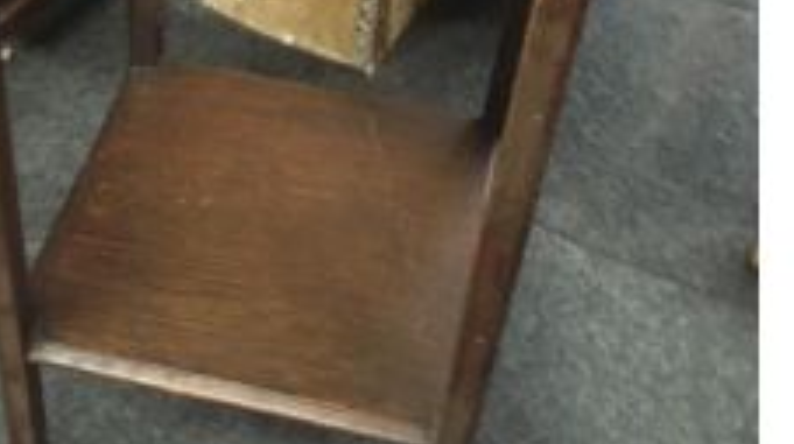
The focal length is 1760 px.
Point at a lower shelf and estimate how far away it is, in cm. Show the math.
Pixel: (267, 249)
Edges: (50, 235), (470, 263)
Span in pixels = √((470 - 50)² + (263 - 235)²) = 421 px
Actual span ≈ 31.1 cm
Depth = focal length · actual span / span in pixels = 1760 · 31.1 / 421 = 130.0 cm
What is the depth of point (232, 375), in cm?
118.4
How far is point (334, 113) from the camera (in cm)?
144.9
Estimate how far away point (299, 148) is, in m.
1.415
